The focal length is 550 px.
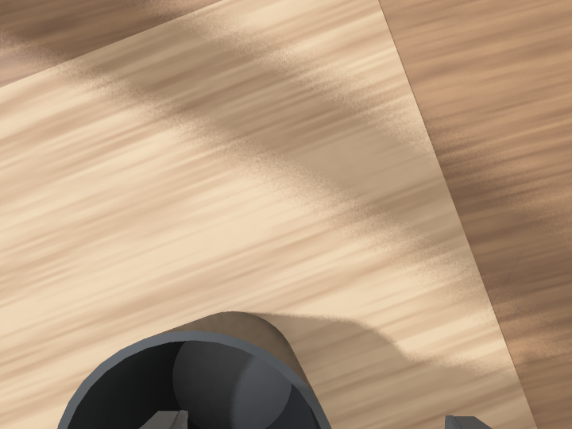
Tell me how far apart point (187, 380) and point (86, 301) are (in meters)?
0.062

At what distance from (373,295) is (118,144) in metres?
0.142

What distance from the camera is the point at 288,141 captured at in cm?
26.2

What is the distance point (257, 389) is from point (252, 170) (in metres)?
0.104

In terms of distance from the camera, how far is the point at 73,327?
268 mm

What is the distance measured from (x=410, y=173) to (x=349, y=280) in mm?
58

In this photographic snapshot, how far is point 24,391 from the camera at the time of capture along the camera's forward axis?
0.270 m

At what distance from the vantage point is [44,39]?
26.7 cm

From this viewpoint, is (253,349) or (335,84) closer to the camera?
(253,349)

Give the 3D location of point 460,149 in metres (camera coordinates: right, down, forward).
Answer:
(0.083, -0.031, 0.262)

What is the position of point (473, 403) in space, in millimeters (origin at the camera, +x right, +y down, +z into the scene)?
(89, 91, 263)

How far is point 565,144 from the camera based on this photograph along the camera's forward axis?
0.261m

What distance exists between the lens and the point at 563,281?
0.263m

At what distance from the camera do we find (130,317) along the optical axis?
26.7cm

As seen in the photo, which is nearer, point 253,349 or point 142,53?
point 253,349

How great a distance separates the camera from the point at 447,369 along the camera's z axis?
0.864ft

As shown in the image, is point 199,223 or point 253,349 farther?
point 199,223
